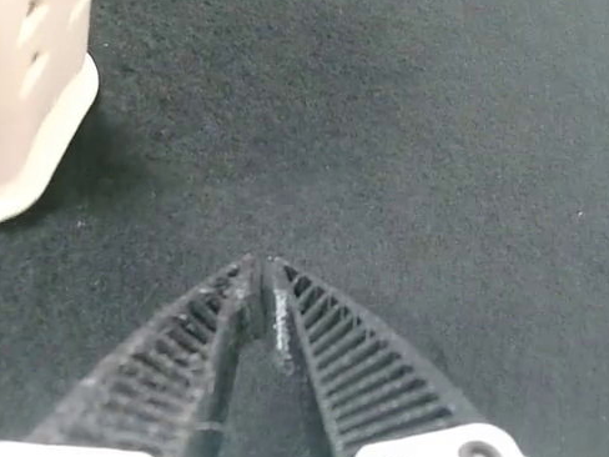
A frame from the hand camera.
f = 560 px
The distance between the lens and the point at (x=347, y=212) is 0.236 m.
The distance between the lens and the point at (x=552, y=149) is 0.283 m.
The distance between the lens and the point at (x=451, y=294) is 0.236 m.
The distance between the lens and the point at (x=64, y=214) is 0.205 m.
